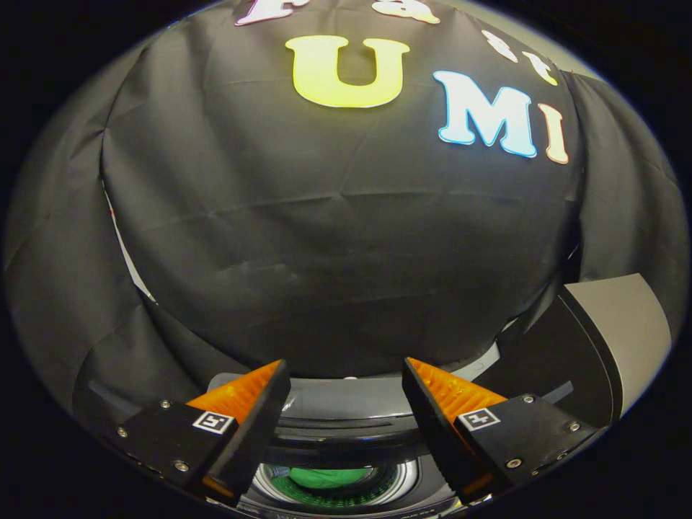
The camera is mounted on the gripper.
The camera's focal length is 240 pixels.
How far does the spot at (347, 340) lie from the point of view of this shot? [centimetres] 84.5 cm
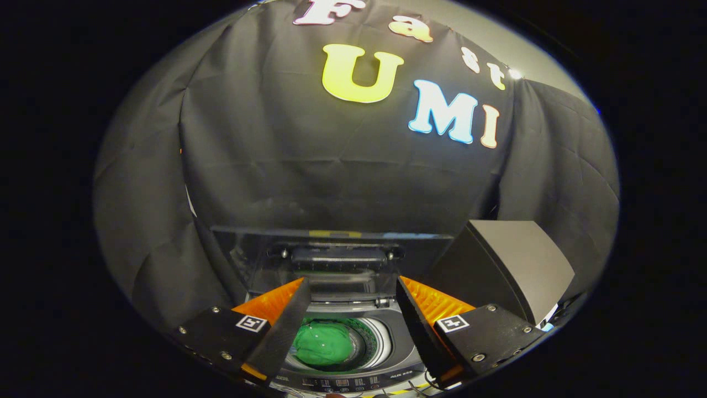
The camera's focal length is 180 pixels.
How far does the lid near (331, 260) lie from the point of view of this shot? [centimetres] 22.9 cm
